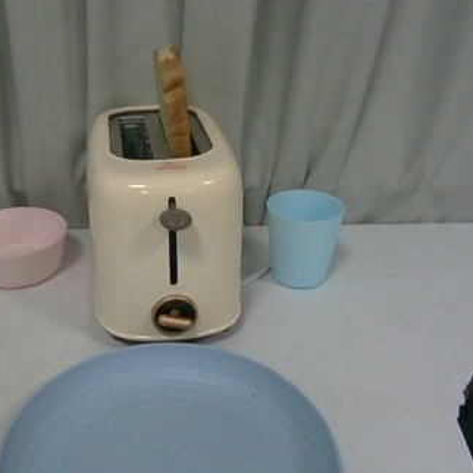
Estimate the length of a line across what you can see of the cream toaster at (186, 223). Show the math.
Actual size ≈ 12.4 cm
Edge pixels: (90, 223), (241, 223)
Apparent size = 241 − 90 = 151 px
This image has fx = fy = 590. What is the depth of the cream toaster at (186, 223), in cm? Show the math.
Distance from the camera = focal length × actual size / apparent size = 590 × 12.4 / 151 = 48.5 cm
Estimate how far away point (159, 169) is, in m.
0.46
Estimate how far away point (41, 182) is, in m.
0.67
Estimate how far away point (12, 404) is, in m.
0.46
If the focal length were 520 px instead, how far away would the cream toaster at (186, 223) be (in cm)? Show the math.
Distance from the camera = focal length × actual size / apparent size = 520 × 12.4 / 151 = 42.7 cm
